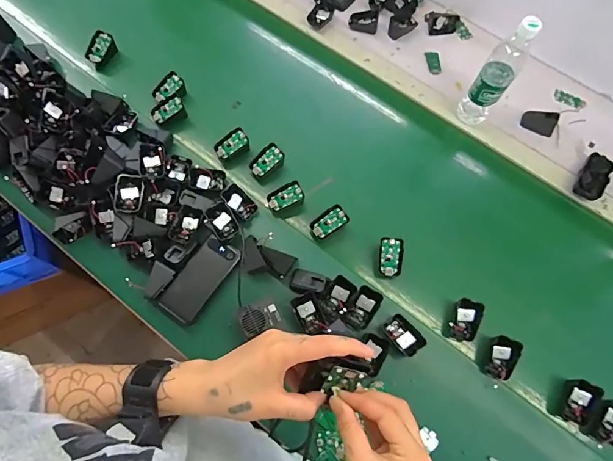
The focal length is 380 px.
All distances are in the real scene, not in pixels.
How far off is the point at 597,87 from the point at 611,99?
0.047 meters

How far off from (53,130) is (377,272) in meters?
0.672

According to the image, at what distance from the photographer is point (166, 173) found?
0.711m

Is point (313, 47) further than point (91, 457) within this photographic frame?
Yes

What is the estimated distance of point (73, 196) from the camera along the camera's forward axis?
71.4 centimetres

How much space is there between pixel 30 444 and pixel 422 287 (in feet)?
2.328

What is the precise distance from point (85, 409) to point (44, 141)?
0.577 m

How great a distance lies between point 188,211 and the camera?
2.291 ft

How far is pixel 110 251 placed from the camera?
69.9 cm

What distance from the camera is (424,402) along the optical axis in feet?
2.080

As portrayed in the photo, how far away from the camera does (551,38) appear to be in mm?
928

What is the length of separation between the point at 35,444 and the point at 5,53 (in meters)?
0.796

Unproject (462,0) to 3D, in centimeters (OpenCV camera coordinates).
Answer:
(37.8, -55.9, 94.8)

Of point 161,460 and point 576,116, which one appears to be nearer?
point 161,460

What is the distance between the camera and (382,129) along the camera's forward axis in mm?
885

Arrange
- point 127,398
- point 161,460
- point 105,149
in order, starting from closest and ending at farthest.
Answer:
point 161,460 → point 127,398 → point 105,149

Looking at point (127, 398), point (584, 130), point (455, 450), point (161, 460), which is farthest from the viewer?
point (584, 130)

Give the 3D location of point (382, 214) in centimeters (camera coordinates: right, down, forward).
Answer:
(17.4, -3.7, 88.2)

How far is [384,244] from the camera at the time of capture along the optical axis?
0.701 metres

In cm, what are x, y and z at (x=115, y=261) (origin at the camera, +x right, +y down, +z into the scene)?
(-34.8, 5.7, 69.0)

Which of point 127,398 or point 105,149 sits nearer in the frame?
point 127,398

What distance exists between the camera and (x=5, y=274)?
92.9 cm

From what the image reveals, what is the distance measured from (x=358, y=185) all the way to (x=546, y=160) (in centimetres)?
39.7
